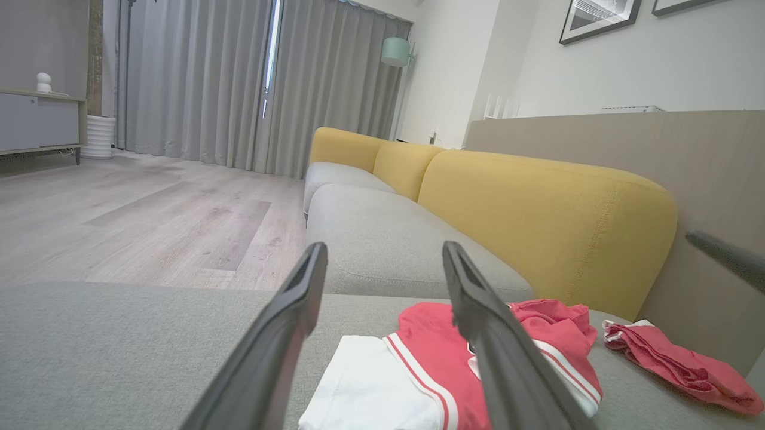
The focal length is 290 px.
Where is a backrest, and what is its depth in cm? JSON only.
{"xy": [575, 221], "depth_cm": 74.5}
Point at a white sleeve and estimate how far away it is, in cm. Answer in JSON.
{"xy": [367, 398], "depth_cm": 25.2}
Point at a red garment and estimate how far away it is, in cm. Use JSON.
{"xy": [694, 372], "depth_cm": 34.3}
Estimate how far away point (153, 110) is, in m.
2.913
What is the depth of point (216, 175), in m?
2.707
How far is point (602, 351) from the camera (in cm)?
42.8
